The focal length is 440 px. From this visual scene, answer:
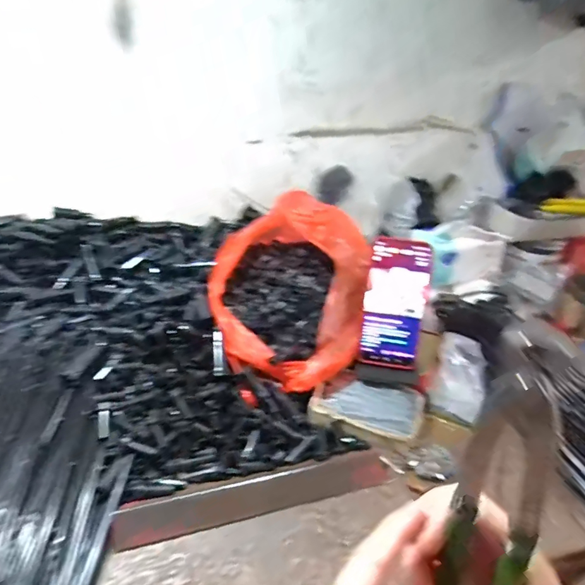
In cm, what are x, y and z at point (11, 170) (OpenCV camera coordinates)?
(-46.6, -20.1, 73.1)

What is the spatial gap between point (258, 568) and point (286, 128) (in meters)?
0.666

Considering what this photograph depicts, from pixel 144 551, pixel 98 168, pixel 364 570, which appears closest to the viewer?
pixel 364 570

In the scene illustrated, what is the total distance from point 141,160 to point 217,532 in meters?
0.624

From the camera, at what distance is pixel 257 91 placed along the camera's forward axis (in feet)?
2.463

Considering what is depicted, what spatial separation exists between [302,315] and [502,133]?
2.253 feet

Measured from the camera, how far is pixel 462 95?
0.867m

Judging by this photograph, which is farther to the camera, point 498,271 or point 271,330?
point 498,271

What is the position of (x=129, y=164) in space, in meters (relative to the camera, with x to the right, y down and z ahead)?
(-0.292, -0.229, 0.792)

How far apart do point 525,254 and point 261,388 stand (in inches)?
23.58

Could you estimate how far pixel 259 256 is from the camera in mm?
685

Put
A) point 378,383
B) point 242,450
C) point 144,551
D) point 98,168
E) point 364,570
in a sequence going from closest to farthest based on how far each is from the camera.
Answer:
point 364,570 → point 144,551 → point 242,450 → point 378,383 → point 98,168

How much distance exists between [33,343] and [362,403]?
0.437 meters

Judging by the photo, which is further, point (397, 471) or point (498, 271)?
point (498, 271)

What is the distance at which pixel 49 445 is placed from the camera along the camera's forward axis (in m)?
0.459

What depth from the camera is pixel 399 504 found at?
0.491 m

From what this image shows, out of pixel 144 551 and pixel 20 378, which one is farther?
pixel 20 378

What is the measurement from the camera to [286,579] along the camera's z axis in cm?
41.7

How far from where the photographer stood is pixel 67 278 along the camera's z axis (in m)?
0.710

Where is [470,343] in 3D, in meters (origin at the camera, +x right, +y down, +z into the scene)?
(0.256, 0.074, 0.634)

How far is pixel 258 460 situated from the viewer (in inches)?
19.82

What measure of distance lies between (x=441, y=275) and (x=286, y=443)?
17.04 inches

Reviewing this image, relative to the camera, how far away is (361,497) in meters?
0.493
